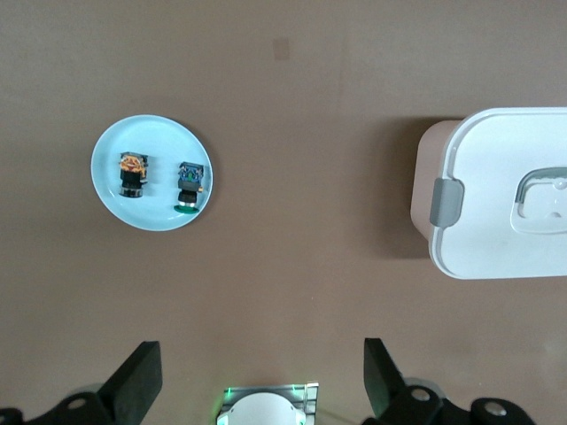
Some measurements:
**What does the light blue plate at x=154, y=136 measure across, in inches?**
About 7.3 inches

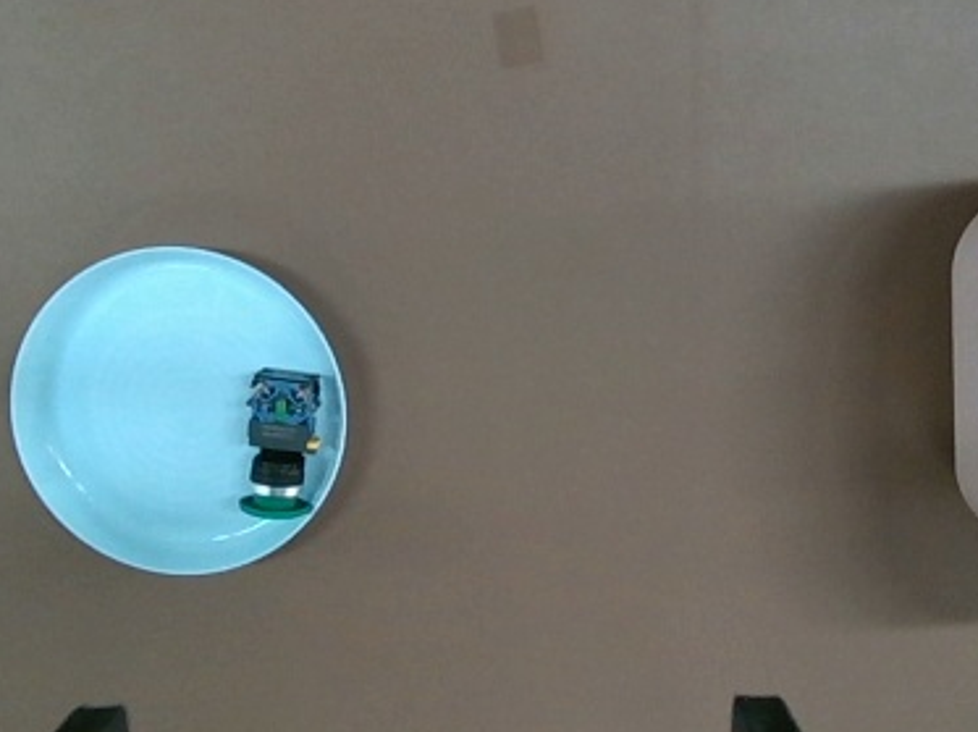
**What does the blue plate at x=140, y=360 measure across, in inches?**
About 7.2 inches

